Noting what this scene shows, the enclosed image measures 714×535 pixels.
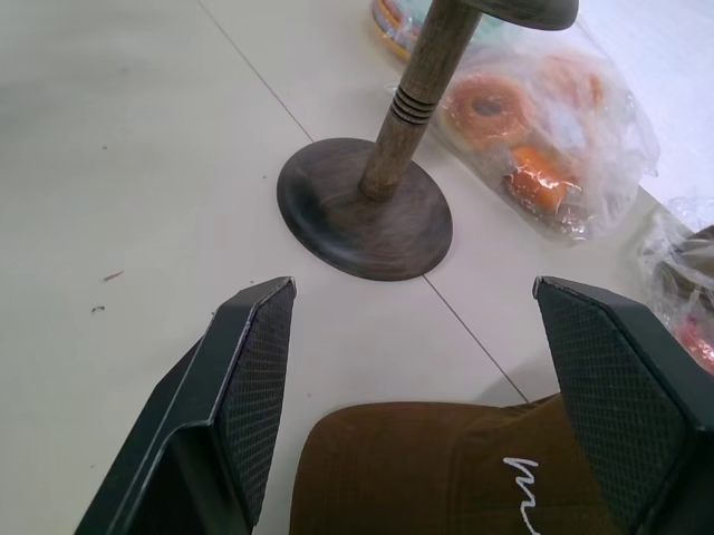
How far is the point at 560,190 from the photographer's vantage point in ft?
1.418

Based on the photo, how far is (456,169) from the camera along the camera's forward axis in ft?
1.496

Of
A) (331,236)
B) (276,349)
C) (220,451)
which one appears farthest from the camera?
(331,236)

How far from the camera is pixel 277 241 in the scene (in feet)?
1.112

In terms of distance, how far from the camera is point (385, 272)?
34.8 cm

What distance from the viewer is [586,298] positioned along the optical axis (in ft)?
0.266

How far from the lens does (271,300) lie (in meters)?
0.082

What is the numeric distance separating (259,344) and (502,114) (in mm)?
429

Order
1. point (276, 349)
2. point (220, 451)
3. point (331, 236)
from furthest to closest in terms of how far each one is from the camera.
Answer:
point (331, 236) > point (276, 349) > point (220, 451)

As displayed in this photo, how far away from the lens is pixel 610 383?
72 mm

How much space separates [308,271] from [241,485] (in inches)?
10.65

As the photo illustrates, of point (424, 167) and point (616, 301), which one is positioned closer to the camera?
point (616, 301)

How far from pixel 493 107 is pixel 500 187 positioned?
0.081 m

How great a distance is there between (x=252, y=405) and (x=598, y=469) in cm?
5.9

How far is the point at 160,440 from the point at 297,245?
0.291 meters

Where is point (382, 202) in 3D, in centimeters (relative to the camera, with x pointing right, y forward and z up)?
(2.6, 37.1, 5.5)

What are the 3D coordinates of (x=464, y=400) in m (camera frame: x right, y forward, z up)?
(0.083, 0.321, -0.098)

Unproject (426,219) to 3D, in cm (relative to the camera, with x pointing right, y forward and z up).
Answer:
(6.6, 38.5, 4.2)

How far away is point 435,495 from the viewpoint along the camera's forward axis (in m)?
0.235

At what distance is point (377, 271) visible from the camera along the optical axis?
0.345 metres

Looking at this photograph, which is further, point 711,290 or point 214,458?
point 711,290

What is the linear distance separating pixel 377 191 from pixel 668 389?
1.015ft

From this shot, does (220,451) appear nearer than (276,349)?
Yes
